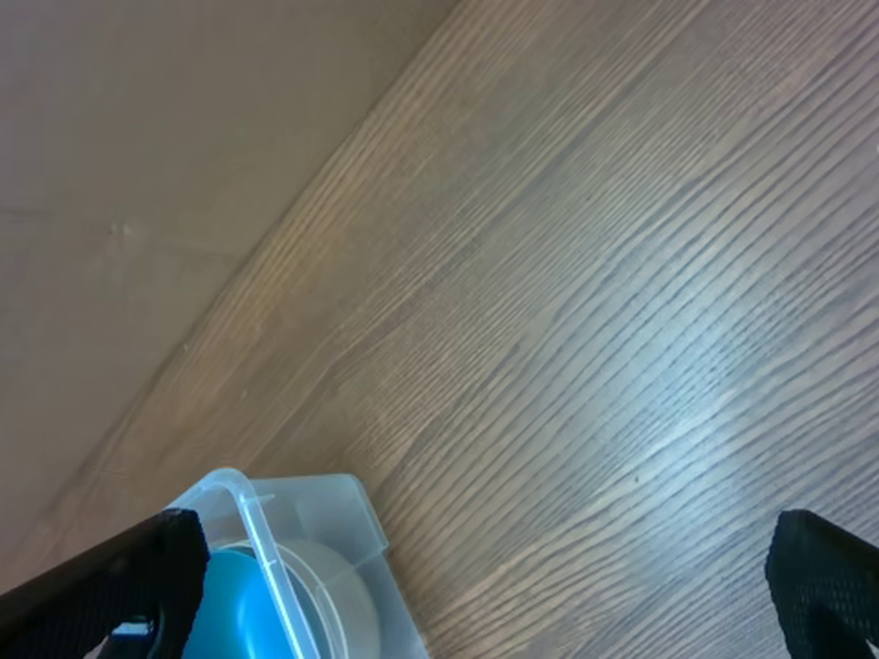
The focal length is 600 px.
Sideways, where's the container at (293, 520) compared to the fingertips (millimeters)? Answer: 144mm to the left
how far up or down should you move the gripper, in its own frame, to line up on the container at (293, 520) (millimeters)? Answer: 254mm down
